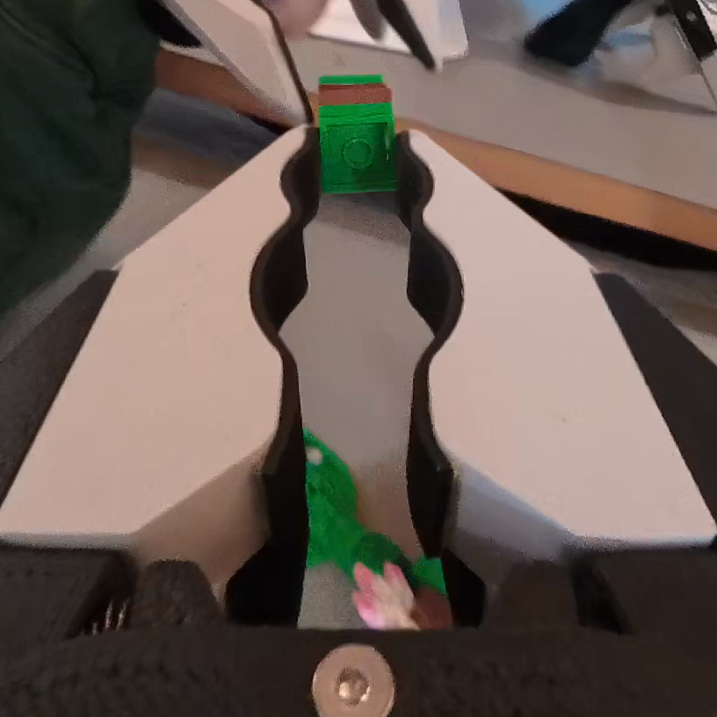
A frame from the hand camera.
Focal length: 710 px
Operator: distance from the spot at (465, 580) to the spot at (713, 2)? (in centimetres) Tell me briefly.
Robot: The spot at (465, 580) and the spot at (713, 2) sit about 69.8 cm from each other.
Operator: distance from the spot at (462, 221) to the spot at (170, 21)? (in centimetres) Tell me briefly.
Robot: The spot at (462, 221) and the spot at (170, 21) sit about 15.9 cm from each other.
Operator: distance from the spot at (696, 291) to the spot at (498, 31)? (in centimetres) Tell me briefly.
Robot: The spot at (696, 291) and the spot at (498, 31) sit about 26.1 cm from each other.
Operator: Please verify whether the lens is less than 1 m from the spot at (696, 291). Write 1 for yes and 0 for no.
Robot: 1
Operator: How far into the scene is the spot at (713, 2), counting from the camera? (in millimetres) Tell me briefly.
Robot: In camera coordinates, the spot at (713, 2) has a depth of 697 mm.
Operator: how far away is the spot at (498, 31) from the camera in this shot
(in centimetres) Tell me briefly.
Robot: The estimated depth of the spot at (498, 31) from the camera is 55.2 cm.
